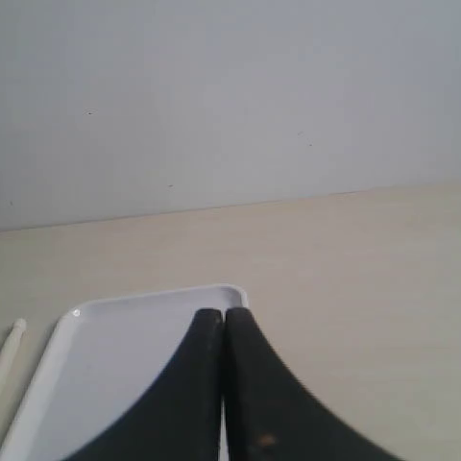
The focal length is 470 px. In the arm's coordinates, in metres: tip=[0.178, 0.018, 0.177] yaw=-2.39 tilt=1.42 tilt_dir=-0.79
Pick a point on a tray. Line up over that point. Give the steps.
Tray: pixel (106, 370)
Where the gripper would land: below the image
Offset right in the image: about -0.131 m
Offset up in the image: about 0.207 m
Image right, in the arm's axes = (cos(yaw), sin(yaw)) = (cos(-2.39), sin(-2.39)) = (-0.731, -0.683)
Image up, in the arm's axes = (-sin(yaw), cos(yaw)) = (0.683, -0.731)
Move = offset right * image right + offset up * image up = -0.131 * (-0.731, -0.683) + 0.207 * (0.683, -0.731) = (0.237, -0.062) m
Target = tip + move = (0.178, 0.018) + (0.237, -0.062) = (0.415, -0.044) m
Distance to move = sqrt(0.237^2 + (-0.062)^2) = 0.245 m
Lined up to begin with (within 0.02 m)? 0.245 >= 0.02, so no
